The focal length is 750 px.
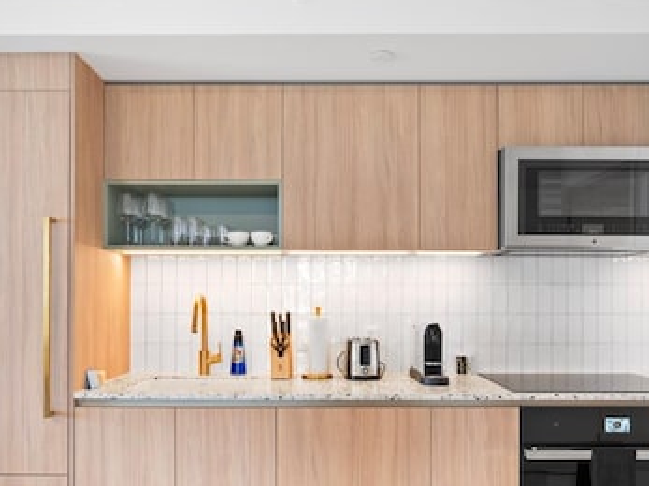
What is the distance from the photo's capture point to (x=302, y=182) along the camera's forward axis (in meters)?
3.12

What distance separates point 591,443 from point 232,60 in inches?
77.7

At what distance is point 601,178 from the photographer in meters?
3.03

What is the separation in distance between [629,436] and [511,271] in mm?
974

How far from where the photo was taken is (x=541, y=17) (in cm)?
260

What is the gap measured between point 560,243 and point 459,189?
0.46 metres

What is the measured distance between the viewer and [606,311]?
3.47 metres

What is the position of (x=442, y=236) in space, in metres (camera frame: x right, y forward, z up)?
(0.49, 3.11, 0.02)

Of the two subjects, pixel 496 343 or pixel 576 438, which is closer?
pixel 576 438

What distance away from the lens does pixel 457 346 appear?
11.3 ft

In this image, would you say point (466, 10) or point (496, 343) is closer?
point (466, 10)

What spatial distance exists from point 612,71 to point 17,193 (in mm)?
2351

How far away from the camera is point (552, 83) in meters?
3.16

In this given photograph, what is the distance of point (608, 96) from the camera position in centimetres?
315

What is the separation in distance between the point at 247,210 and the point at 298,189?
429 mm

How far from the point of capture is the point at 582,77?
3101 mm

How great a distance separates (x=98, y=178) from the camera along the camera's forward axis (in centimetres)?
305

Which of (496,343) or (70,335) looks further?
(496,343)

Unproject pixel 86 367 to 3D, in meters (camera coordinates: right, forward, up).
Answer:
(-0.92, 2.88, -0.48)

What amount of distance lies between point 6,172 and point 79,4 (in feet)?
2.19

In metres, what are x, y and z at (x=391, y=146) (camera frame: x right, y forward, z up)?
(0.28, 3.13, 0.40)
